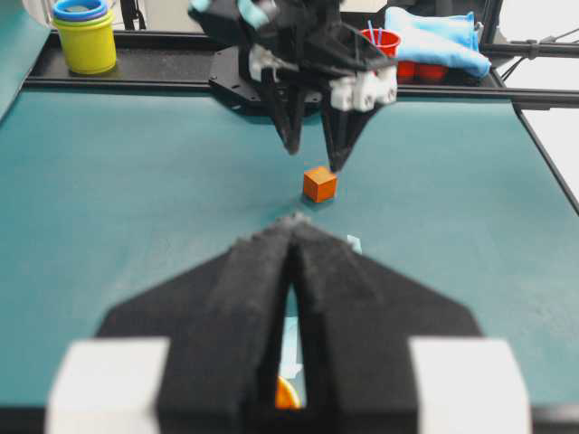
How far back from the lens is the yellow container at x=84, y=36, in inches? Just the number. 28.2
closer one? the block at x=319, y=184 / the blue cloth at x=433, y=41 block
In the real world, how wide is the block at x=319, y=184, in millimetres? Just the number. 32
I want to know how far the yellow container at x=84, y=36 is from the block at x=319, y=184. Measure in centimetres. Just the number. 38.6
